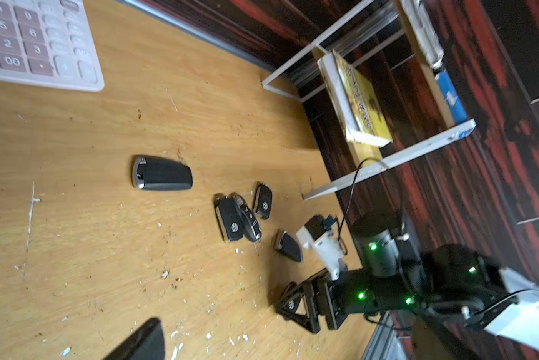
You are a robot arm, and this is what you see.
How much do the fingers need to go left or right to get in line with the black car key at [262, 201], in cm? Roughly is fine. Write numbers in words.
left: four centimetres
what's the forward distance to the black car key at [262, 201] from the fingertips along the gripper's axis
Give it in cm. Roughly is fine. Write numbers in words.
thirty-five centimetres
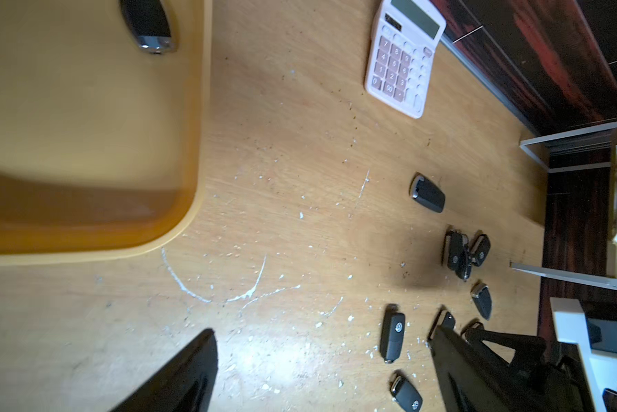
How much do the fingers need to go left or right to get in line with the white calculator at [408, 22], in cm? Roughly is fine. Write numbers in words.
right: thirteen centimetres
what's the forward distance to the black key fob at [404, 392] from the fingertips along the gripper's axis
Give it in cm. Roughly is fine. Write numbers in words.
thirteen centimetres
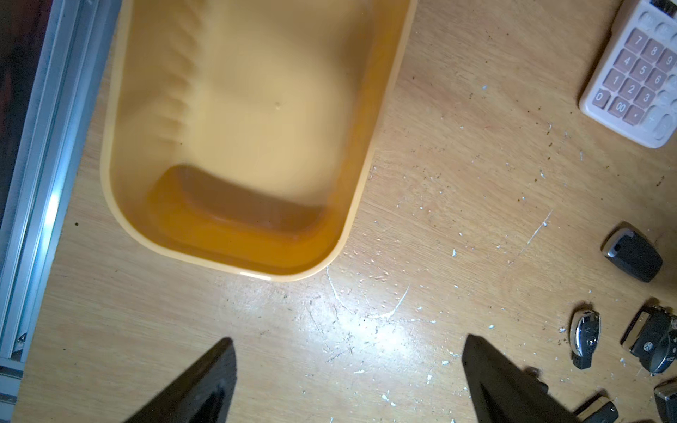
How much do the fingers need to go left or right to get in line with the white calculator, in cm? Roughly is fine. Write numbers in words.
right: twenty-nine centimetres
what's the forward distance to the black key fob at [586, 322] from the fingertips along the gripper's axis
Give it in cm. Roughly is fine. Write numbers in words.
fifteen centimetres
